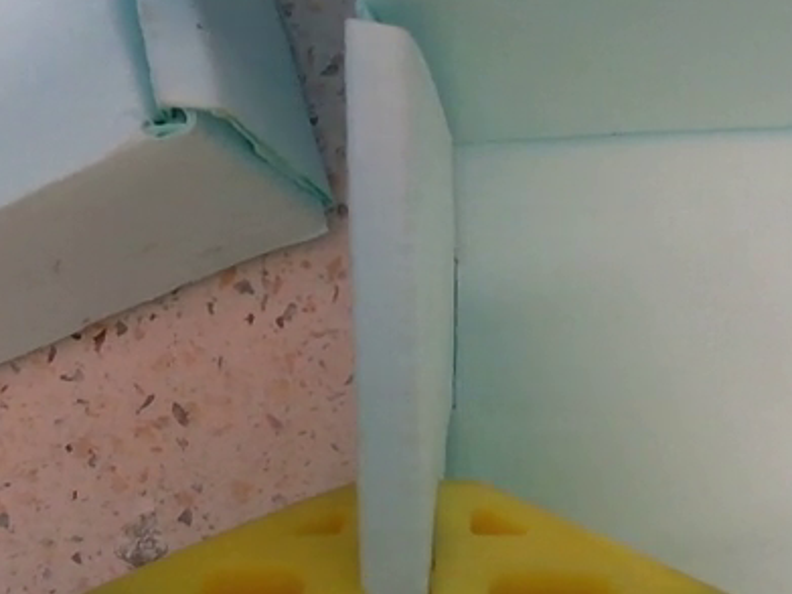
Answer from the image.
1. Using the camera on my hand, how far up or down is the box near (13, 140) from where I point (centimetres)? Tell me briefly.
Around 4.4 cm up, I think.
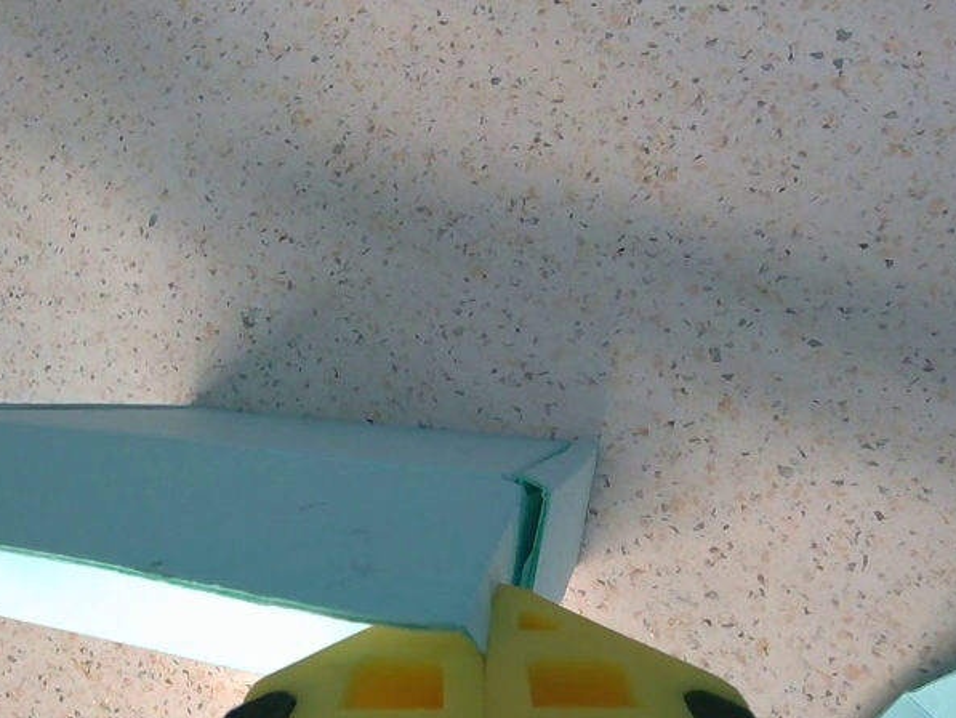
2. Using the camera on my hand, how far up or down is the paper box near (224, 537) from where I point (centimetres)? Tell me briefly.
Around 1.5 cm up, I think.
